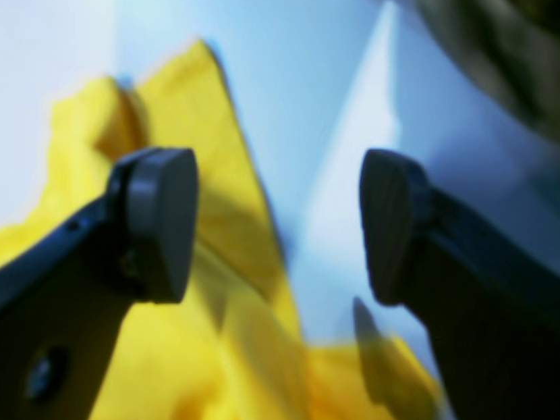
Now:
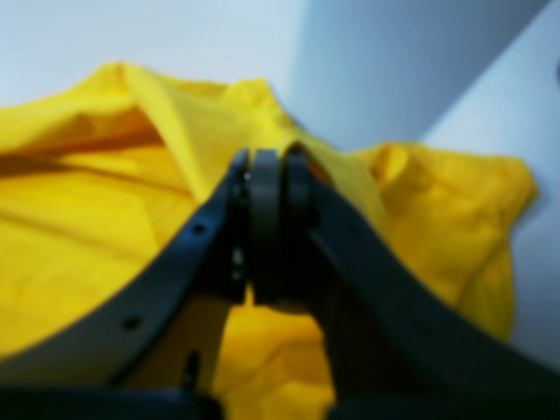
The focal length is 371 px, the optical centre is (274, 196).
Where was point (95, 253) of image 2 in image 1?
out of view
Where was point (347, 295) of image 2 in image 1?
on the gripper
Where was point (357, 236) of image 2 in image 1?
on the gripper
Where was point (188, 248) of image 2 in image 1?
on the gripper
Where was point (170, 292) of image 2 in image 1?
on the gripper
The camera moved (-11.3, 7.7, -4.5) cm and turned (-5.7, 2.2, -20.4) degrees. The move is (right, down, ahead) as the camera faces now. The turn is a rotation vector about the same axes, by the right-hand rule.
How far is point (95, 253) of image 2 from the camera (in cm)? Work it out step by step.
In image 1: out of view, so can't triangulate
Estimated depth: about 23.4 cm
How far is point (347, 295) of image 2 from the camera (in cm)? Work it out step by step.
In image 1: it moves with the camera, so can't triangulate
Estimated depth: about 6.8 cm
